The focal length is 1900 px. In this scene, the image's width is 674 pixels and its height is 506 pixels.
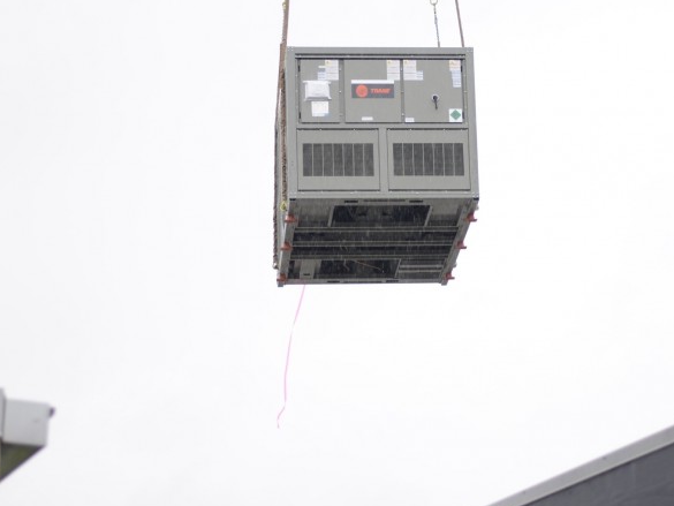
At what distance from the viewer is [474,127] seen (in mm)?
16409

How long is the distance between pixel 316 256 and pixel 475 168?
1793 millimetres

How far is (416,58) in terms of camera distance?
53.9 feet

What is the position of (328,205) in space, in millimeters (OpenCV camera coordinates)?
(-68, -400, 16105)

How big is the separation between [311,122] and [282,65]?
2.26 ft

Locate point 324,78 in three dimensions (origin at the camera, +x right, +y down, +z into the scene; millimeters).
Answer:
(-108, -1491, 16283)

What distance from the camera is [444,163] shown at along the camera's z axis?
53.0 feet

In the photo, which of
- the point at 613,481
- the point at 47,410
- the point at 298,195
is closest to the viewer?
the point at 47,410

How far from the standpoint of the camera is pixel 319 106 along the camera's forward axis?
1621 centimetres

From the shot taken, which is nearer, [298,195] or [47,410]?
[47,410]

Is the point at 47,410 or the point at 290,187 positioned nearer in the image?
the point at 47,410

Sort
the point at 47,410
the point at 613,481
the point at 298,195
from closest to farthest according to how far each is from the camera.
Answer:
1. the point at 47,410
2. the point at 613,481
3. the point at 298,195

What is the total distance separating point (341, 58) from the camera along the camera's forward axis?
16384 millimetres

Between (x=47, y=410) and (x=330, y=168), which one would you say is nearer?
(x=47, y=410)

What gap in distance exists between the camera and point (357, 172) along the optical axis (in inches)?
631

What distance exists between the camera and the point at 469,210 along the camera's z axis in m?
16.3

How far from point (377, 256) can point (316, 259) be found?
1.81ft

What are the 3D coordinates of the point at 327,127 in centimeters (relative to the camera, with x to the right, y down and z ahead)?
(-8, -107, 1618)

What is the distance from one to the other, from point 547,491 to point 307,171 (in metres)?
3.66

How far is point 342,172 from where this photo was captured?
15996mm

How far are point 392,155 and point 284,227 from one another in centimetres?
118

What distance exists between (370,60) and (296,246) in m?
1.78

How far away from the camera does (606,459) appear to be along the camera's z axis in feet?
43.1
